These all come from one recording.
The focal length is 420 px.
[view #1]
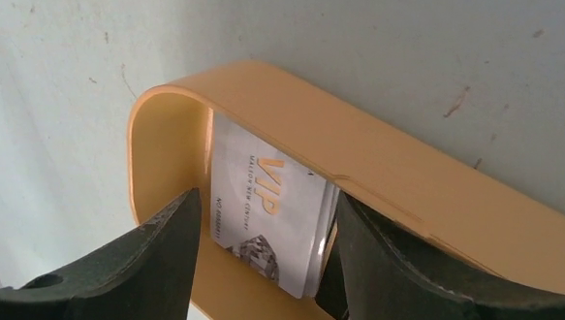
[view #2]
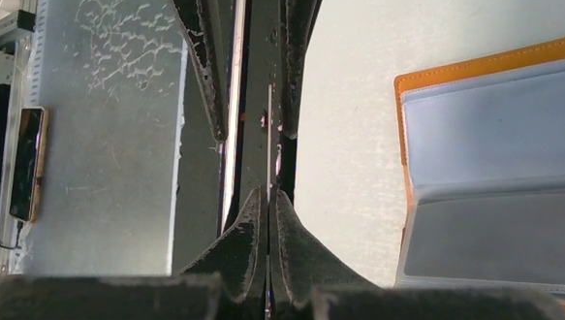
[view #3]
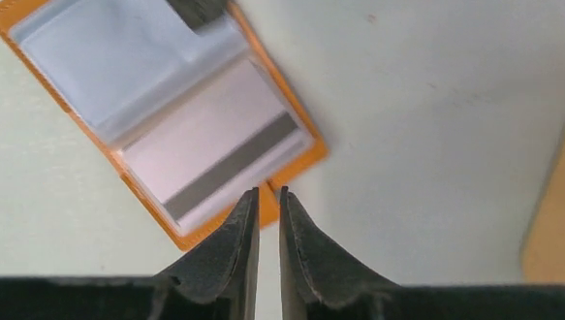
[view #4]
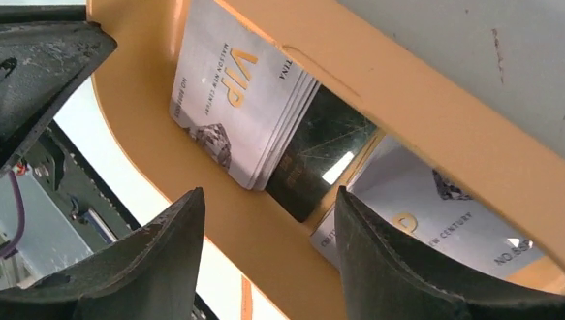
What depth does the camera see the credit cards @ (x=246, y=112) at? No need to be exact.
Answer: ~161 millimeters
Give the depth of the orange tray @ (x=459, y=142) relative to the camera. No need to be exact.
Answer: ~100 millimeters
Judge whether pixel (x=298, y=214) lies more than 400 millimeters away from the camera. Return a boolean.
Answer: false
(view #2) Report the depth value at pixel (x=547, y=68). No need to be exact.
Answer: ~223 millimeters
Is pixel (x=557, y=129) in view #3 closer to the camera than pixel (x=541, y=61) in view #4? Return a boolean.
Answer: false
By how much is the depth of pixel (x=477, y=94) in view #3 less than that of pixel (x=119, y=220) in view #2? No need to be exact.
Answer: 189 millimeters
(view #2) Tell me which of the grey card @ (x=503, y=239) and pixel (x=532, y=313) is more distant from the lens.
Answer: the grey card @ (x=503, y=239)
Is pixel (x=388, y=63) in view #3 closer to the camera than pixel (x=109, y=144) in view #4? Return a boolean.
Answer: true
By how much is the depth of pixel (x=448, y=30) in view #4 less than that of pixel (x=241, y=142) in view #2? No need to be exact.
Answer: 238 millimeters
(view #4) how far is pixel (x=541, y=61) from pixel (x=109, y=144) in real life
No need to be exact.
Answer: ~267 millimeters
